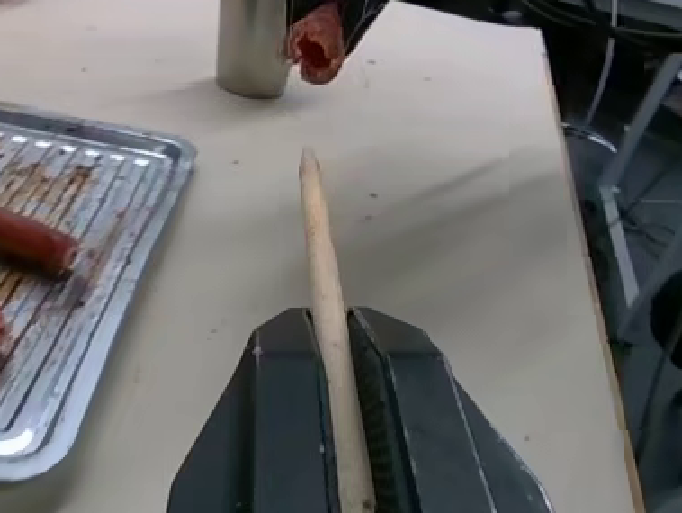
> I'd like the distance from the camera to pixel x=425, y=179. (in metres)
0.423 m
> I'd like the distance from the camera to pixel x=49, y=182. (in metres)
0.334 m
> I'd like the distance from the camera to pixel x=520, y=261. (in metres)
0.368 m
> I'd like the distance from the camera to pixel x=421, y=267. (in metres)
0.344 m
> I'd like the distance from the camera to pixel x=375, y=351. (in metres)
0.081 m
> I'd like the distance from the camera to pixel x=80, y=258. (in metres)
0.289 m
